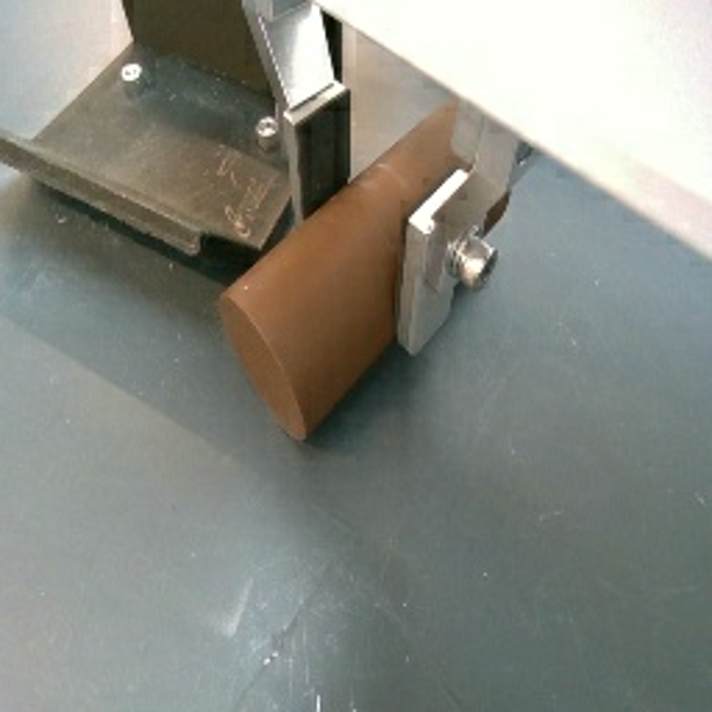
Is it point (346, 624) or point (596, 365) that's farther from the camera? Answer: Point (596, 365).
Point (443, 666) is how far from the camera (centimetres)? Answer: ~11.5 centimeters.
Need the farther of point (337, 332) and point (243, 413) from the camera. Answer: Point (243, 413).
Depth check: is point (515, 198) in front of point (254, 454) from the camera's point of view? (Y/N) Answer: N.
